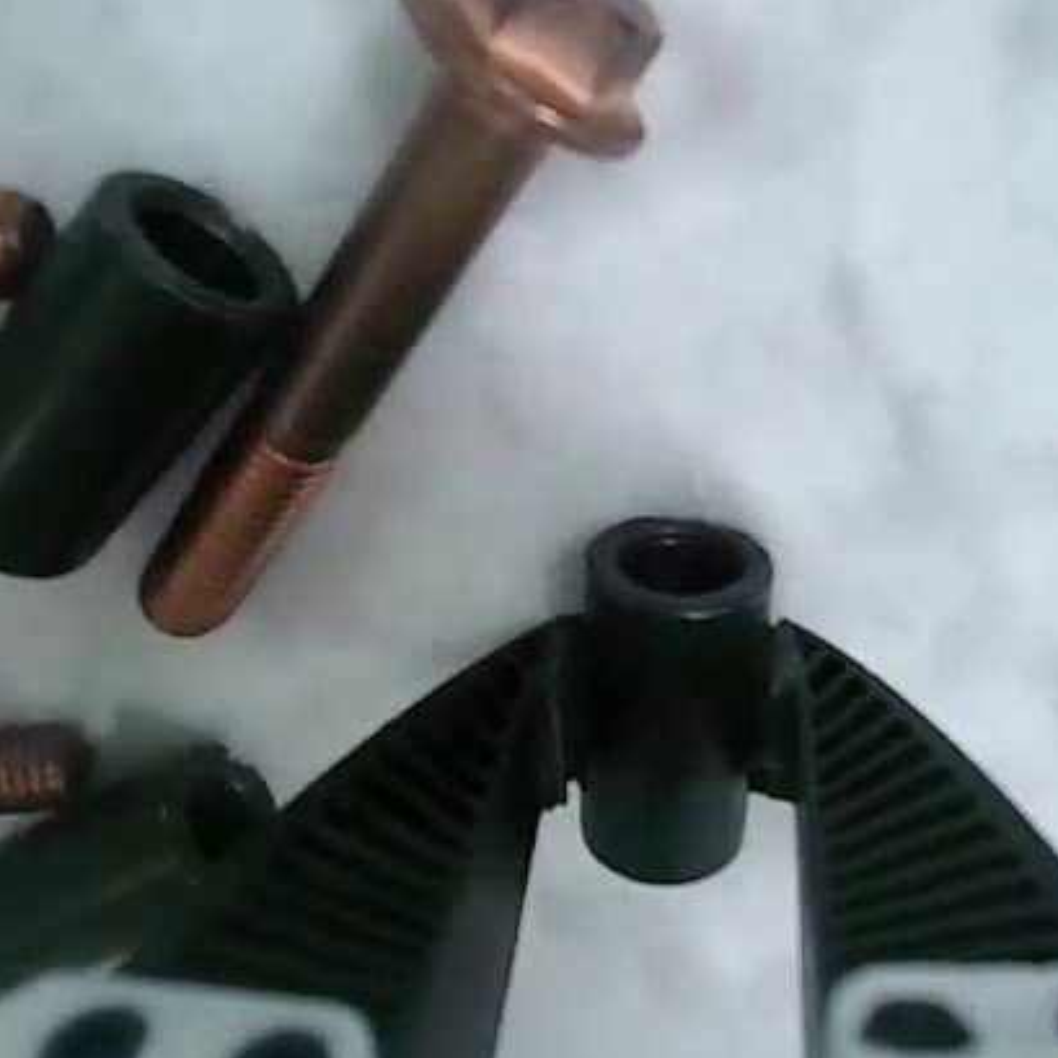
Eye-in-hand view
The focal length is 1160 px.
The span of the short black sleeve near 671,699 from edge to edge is two centimetres.
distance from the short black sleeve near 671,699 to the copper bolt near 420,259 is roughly five centimetres
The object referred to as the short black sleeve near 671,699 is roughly four centimetres long.
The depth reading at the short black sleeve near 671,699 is twelve centimetres.
